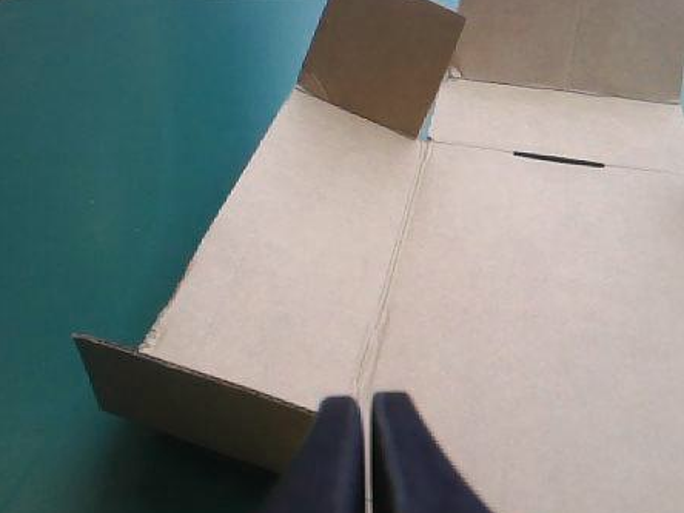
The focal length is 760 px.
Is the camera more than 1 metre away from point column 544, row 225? No.
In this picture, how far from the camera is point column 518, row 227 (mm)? That's 448 millimetres.
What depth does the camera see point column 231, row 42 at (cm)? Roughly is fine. The camera is 64 centimetres from point column 231, row 42.
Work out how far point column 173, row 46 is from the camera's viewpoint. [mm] 631 millimetres, roughly.
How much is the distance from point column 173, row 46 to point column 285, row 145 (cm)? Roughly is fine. Around 25 centimetres, point to point.
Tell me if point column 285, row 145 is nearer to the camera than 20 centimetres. No.
